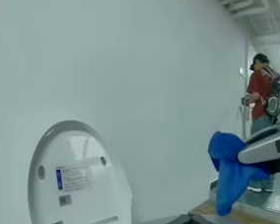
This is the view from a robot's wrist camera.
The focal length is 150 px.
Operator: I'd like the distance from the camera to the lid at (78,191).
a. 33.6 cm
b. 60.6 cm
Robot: b
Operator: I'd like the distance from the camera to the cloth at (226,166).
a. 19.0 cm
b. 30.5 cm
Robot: a
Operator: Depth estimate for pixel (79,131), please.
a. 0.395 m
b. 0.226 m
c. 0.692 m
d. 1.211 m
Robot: c
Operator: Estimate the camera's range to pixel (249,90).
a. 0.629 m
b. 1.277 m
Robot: b
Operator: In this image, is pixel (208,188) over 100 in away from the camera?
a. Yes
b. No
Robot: b
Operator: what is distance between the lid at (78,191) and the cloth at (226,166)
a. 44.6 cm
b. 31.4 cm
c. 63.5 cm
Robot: c
